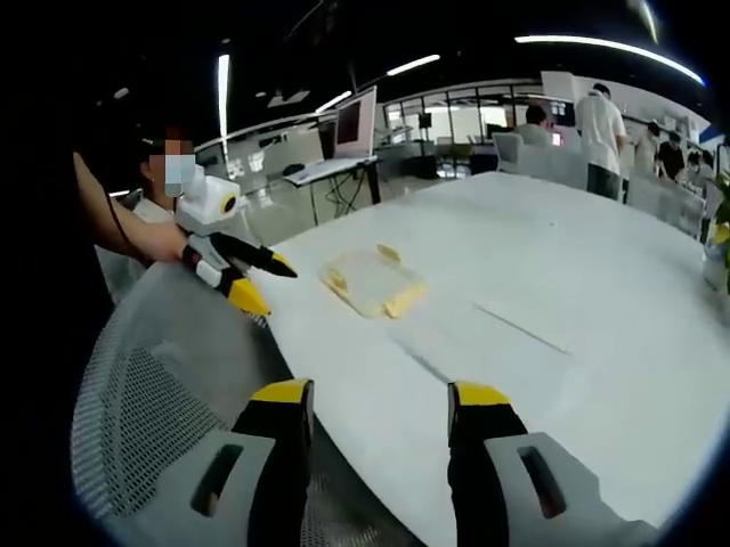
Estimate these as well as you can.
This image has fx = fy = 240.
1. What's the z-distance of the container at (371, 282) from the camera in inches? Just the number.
14.9
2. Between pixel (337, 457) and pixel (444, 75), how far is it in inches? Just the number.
238.5
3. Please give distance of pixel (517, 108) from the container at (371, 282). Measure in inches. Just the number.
214.0
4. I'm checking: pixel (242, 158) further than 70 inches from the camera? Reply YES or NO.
YES
